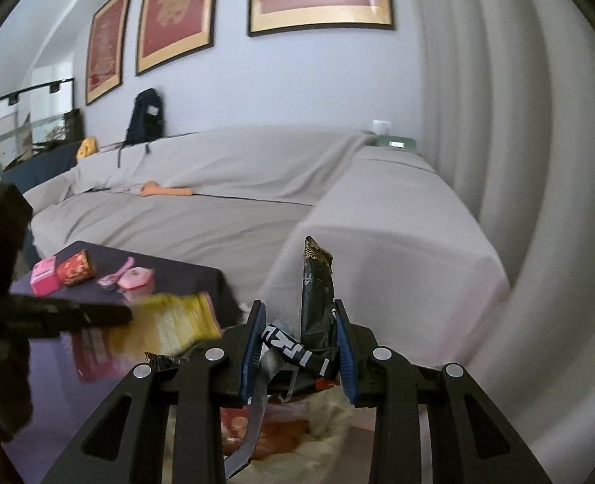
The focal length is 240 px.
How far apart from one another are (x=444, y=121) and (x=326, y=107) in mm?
592

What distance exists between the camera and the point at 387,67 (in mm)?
822

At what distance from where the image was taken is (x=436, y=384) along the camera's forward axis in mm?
61

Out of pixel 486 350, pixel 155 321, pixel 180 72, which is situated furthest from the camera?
pixel 180 72

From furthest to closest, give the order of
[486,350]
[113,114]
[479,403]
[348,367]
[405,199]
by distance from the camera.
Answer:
[113,114]
[405,199]
[486,350]
[348,367]
[479,403]

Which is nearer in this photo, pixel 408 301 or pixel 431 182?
pixel 408 301

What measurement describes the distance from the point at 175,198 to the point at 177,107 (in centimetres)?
67.9

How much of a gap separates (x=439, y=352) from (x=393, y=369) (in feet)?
1.079

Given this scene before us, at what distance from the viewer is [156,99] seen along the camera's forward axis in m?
1.131

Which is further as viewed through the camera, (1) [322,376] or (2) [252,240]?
(2) [252,240]

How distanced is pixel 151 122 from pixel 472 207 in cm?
157.3

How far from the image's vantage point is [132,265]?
42.3 cm

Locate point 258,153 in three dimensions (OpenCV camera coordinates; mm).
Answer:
(-152, -350, 921)

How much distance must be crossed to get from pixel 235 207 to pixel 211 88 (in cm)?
79.3

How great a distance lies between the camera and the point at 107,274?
413mm

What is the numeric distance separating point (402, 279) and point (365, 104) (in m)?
0.934

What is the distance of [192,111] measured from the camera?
1.170 meters

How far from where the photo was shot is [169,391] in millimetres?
59

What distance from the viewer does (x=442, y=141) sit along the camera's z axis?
56.3 centimetres

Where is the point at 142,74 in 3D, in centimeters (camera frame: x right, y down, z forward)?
(-105.8, -115.0, 113.4)

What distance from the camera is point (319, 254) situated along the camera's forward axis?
121mm

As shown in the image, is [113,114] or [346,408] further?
[113,114]

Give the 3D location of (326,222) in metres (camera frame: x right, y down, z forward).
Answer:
(0.034, -0.023, 0.289)
